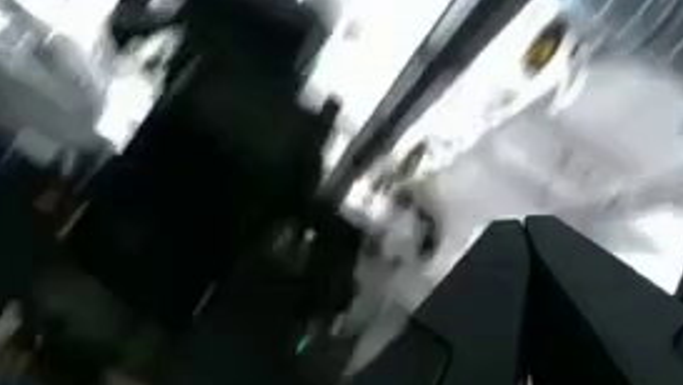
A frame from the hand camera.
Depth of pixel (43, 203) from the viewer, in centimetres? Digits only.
26.3
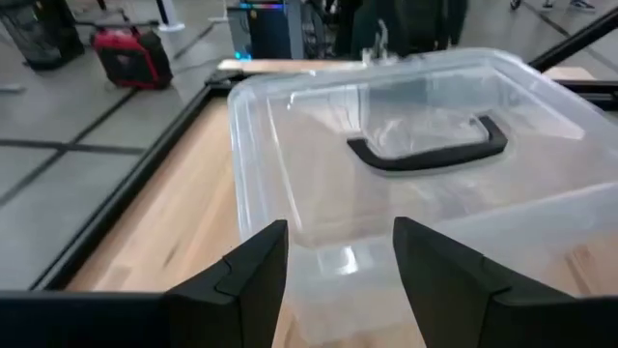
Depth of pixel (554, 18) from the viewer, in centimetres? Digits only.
308.1
